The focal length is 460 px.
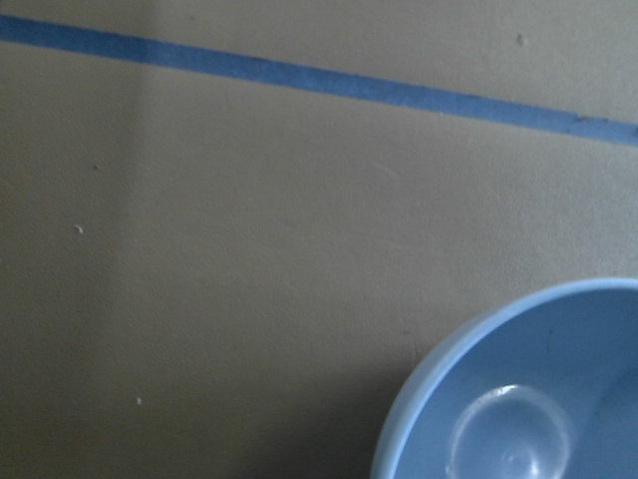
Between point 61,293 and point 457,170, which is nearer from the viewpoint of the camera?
point 61,293

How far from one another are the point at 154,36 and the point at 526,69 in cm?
14.9

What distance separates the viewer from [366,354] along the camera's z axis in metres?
0.171

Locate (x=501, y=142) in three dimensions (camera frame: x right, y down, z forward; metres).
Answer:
(0.074, -0.040, 0.187)

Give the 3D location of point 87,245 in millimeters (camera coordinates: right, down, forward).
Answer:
(-82, 1, 163)

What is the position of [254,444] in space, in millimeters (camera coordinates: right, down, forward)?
(-23, 71, 163)

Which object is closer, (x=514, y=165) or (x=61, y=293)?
(x=61, y=293)

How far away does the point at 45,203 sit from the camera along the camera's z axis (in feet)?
0.533

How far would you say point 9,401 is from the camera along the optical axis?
6.08 inches

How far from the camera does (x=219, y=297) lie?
16.7 centimetres

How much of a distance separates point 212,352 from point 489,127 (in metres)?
0.138

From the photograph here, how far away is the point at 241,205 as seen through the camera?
0.171 meters

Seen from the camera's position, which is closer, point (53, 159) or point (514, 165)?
point (53, 159)

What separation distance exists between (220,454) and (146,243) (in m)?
0.078

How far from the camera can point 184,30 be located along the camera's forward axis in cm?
17.5

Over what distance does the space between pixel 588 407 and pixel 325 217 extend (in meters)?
0.116

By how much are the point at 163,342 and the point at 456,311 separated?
0.354 ft

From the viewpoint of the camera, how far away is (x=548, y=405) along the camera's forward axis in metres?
0.165

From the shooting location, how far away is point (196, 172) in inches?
6.70

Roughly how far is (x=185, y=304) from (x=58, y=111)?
0.274 ft

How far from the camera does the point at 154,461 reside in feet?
0.519
